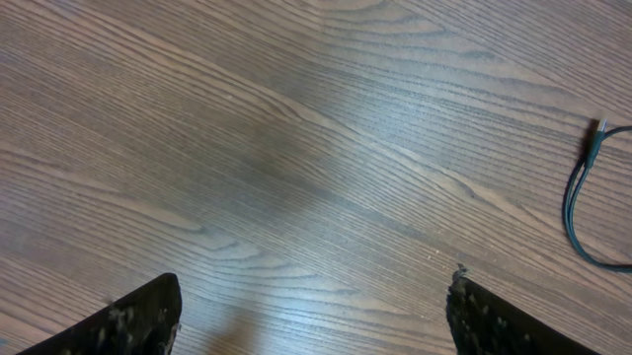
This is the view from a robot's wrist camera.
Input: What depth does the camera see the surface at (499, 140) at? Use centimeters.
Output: ~32.7 cm
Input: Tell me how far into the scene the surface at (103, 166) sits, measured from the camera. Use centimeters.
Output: ~33.5 cm
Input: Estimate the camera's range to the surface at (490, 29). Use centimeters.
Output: ~30.7 cm
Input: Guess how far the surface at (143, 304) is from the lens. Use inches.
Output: ~3.0 in
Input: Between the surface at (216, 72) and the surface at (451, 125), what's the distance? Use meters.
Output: ~0.242 m
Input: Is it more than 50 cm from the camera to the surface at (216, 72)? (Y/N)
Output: N
